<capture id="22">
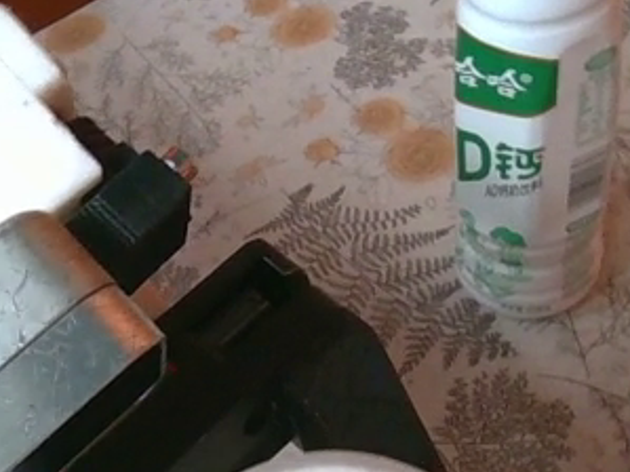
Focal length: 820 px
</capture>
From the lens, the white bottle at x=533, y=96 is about 28.4 centimeters away.
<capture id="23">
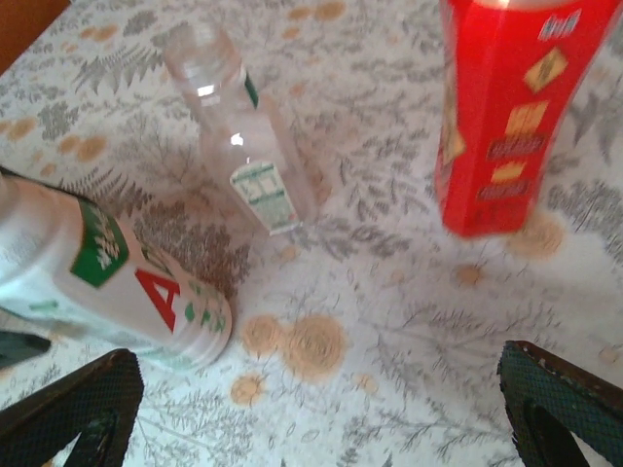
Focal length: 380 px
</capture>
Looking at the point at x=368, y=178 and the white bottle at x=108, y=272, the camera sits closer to the white bottle at x=108, y=272.
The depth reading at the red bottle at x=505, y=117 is 17.4 centimeters.
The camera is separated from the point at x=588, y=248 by 25.3 centimeters.
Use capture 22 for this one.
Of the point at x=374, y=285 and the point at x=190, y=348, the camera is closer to the point at x=190, y=348.
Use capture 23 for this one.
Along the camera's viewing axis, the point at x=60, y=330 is 17.5 centimeters out.
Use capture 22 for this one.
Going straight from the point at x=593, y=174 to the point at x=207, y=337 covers 21.0 centimeters.
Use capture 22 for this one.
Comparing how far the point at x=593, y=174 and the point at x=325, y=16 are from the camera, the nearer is the point at x=593, y=174.
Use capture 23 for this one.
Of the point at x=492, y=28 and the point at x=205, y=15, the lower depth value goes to the point at x=492, y=28.
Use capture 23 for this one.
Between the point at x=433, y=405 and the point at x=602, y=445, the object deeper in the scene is the point at x=433, y=405.
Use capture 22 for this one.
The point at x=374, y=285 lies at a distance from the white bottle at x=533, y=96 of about 15.5 centimeters.
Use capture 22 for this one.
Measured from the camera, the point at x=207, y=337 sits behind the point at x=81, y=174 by 5.2 centimeters.
